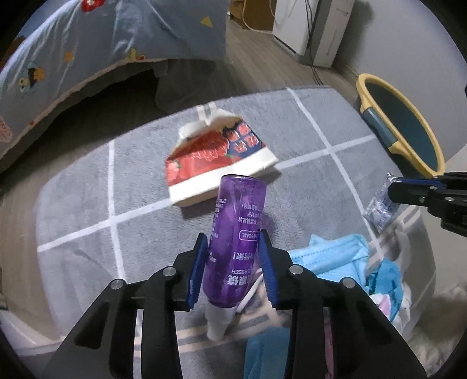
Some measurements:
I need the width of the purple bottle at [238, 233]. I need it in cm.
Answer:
2.8 centimetres
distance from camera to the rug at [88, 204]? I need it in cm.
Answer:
14.9 centimetres
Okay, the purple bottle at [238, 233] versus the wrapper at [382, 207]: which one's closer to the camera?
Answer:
The purple bottle
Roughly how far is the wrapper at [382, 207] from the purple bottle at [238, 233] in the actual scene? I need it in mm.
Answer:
142 millimetres
